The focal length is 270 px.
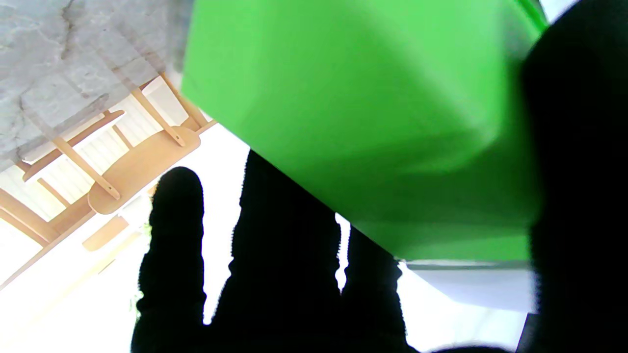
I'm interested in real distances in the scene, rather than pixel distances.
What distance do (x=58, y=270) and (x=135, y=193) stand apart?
0.453ft

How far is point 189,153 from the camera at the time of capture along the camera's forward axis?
420mm

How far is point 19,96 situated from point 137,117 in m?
0.182

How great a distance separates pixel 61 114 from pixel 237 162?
22.3 cm

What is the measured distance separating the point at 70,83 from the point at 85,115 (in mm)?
116

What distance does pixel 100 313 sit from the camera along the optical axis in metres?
0.362

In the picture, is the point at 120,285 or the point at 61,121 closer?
the point at 61,121

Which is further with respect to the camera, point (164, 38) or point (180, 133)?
point (180, 133)

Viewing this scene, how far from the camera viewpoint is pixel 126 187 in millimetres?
391

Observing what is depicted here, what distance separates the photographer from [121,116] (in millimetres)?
406

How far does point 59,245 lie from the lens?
1.189ft

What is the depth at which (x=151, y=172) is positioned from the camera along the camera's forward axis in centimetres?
40.2

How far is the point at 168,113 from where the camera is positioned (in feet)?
1.391

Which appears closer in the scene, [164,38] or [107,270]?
[164,38]

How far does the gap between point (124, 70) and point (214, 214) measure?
0.225 m

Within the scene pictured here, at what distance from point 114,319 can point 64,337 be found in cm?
6.1

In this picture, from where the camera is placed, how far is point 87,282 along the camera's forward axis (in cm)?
36.5

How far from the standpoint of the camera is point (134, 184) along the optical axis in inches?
15.51

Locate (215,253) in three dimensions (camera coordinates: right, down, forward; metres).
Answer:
(-0.140, 0.115, 0.407)

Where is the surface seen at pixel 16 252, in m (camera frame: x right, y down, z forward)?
(-0.385, 0.098, 0.346)

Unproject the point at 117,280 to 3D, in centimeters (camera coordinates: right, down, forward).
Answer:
(-26.8, 14.3, 37.3)
